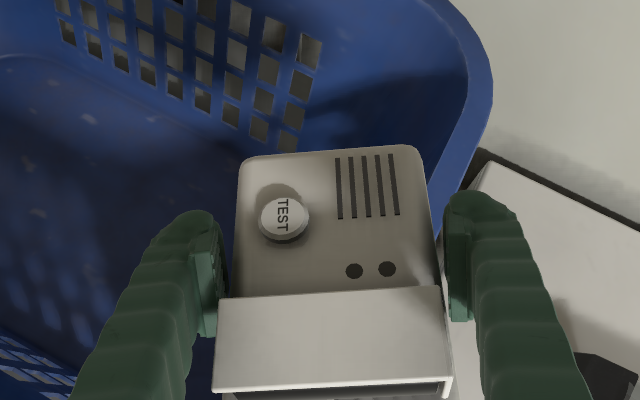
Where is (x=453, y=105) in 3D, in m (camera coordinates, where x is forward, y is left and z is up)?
(0.398, -0.092, 0.065)

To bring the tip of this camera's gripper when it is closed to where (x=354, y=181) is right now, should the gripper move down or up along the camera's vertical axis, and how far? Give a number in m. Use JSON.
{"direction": "up", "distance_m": 0.028}

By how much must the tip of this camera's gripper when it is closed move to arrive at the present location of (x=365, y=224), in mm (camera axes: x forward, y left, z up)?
(-10, -12, 11)

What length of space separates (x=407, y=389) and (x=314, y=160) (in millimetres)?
104

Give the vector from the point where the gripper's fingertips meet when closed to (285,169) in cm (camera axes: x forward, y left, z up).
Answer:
(1.0, 2.0, 3.4)

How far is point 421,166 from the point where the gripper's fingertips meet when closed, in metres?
0.05

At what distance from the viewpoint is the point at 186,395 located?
0.52 metres

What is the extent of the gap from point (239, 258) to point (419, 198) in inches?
2.92

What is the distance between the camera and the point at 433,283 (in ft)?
0.68

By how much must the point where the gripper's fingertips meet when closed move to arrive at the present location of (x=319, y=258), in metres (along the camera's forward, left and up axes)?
(-0.016, 0.006, -0.001)

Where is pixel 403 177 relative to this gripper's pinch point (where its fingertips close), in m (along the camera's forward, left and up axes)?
(0.001, -0.028, 0.030)

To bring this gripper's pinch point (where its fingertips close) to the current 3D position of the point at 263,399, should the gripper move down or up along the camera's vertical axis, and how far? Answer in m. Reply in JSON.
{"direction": "down", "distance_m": 0.043}

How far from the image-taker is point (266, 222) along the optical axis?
8.72 inches

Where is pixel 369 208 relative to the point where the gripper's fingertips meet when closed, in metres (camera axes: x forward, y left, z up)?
(-0.007, -0.014, 0.018)

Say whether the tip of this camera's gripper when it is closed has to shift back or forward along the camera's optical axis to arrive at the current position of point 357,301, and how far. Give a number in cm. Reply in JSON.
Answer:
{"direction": "back", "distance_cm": 5.2}

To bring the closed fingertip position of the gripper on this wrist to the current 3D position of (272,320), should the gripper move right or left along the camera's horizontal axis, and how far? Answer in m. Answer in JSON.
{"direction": "left", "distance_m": 0.020}

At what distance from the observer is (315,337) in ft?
0.58

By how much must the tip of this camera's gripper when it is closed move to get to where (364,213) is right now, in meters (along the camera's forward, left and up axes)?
(-0.007, -0.012, 0.016)

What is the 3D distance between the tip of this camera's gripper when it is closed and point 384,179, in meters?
0.04

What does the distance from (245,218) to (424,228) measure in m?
0.07
